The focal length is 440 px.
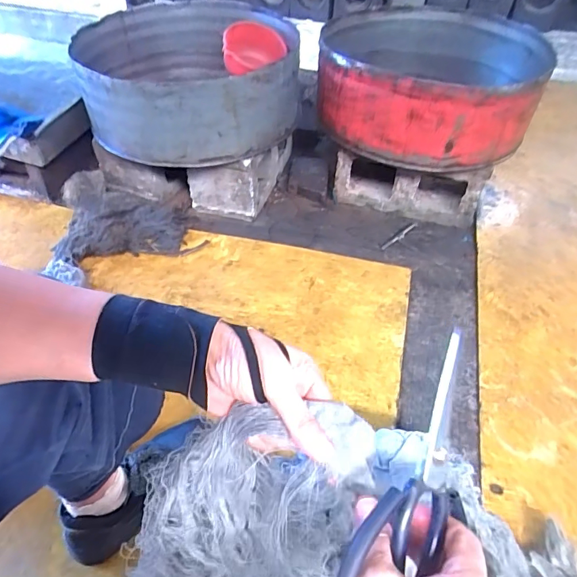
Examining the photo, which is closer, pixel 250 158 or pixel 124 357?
pixel 124 357

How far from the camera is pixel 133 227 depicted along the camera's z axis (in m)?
1.125

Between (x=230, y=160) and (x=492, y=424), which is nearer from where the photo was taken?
(x=492, y=424)

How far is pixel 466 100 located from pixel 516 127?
0.192m

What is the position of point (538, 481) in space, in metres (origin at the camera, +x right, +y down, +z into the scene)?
(0.419, 0.324, 0.735)

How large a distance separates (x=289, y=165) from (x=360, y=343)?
641 millimetres

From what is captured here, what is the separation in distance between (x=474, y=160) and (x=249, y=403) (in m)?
0.927

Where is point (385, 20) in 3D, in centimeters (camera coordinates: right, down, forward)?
(28.0, -76.9, 127.3)

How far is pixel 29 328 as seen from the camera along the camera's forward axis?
0.959ft

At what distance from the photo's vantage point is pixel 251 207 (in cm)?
116.9

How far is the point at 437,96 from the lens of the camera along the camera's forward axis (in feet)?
2.964

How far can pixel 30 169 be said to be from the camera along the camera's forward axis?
1.272 m

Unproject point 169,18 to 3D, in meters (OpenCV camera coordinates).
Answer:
(-0.352, -0.803, 1.322)

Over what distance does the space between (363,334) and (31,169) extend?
105.0 cm

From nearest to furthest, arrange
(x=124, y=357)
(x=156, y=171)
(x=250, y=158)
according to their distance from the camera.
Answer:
(x=124, y=357) < (x=250, y=158) < (x=156, y=171)

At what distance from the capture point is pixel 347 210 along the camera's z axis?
1220 mm

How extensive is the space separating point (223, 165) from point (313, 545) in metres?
0.907

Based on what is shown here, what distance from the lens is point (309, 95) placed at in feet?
5.250

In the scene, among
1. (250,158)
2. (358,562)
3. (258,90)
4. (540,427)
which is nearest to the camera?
(358,562)

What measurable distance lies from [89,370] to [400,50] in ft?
4.332

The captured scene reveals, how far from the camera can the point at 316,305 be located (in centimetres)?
98.9

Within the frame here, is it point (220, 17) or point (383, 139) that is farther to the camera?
point (220, 17)

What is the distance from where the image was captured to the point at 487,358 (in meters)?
0.891
